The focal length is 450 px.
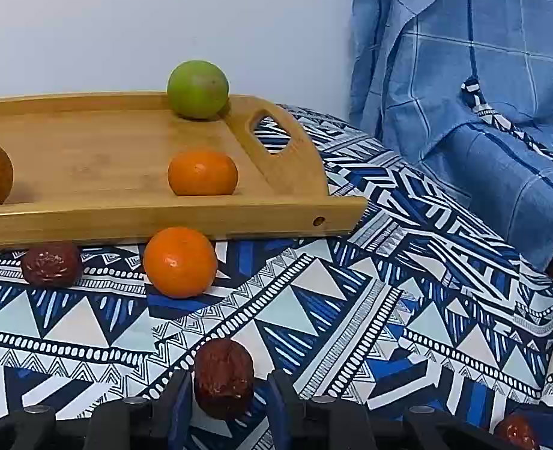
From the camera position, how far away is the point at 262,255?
0.835 feet

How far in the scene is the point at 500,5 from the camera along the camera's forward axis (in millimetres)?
578

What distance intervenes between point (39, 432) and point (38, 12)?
591 mm

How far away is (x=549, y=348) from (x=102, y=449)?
26.6 centimetres

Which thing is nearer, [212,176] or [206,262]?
[206,262]

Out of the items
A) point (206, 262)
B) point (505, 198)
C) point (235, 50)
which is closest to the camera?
point (206, 262)

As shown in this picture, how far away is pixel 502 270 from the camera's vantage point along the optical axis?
322mm

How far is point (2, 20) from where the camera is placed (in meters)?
0.47

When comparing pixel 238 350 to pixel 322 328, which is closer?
pixel 238 350

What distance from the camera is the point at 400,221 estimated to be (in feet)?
1.11

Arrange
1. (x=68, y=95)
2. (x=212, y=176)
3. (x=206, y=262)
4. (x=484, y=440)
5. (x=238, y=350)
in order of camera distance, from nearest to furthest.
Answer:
1. (x=484, y=440)
2. (x=238, y=350)
3. (x=206, y=262)
4. (x=212, y=176)
5. (x=68, y=95)

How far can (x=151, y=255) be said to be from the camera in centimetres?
20.0

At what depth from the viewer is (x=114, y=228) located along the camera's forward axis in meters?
0.23

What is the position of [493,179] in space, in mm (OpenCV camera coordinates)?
(252, -57, 477)

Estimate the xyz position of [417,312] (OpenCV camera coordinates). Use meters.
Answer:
(0.080, 0.048, 0.240)

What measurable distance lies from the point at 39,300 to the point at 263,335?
0.11 metres

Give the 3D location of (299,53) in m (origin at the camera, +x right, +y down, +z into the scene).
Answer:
(0.039, -0.266, 0.658)

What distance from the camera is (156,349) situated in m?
0.18

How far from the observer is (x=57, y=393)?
151 millimetres

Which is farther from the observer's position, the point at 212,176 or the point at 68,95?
the point at 68,95

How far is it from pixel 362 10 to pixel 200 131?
0.39 meters

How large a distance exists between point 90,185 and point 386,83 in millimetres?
475

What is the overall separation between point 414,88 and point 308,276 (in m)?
0.45
